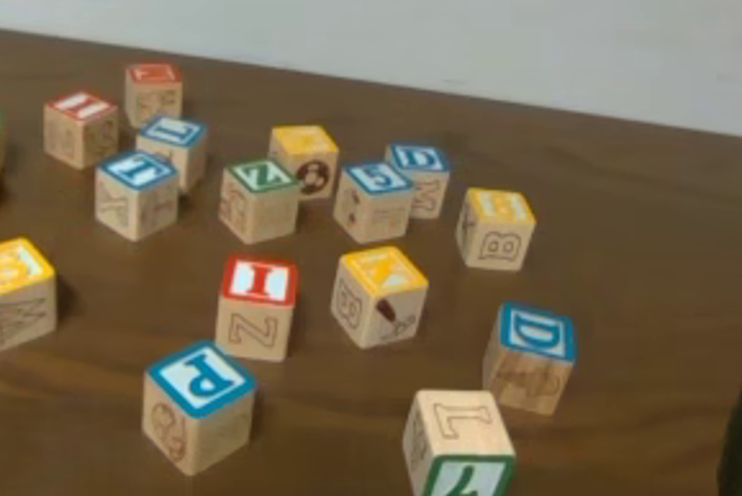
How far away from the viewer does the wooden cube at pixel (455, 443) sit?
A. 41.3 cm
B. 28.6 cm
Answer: B. 28.6 cm
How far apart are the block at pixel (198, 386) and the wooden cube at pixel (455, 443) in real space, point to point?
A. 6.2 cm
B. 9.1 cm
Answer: B. 9.1 cm
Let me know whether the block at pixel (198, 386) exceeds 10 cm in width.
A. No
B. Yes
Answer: A. No
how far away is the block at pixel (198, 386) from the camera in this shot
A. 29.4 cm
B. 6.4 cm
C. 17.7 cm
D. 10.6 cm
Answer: A. 29.4 cm
